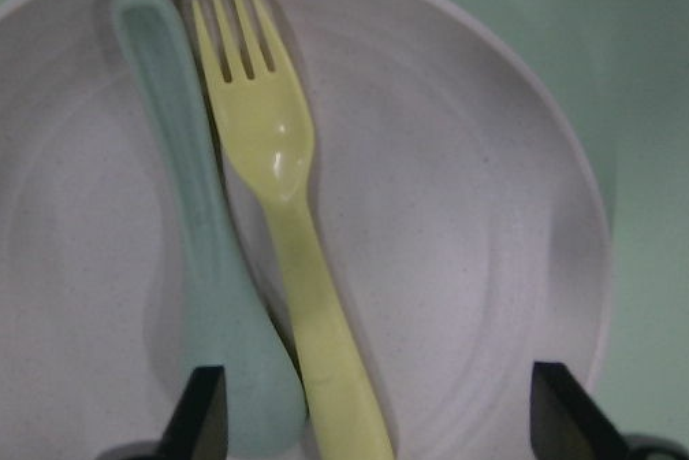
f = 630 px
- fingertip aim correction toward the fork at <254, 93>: 0.032 m to the left, 0.076 m up
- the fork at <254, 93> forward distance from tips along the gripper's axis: 0.015 m
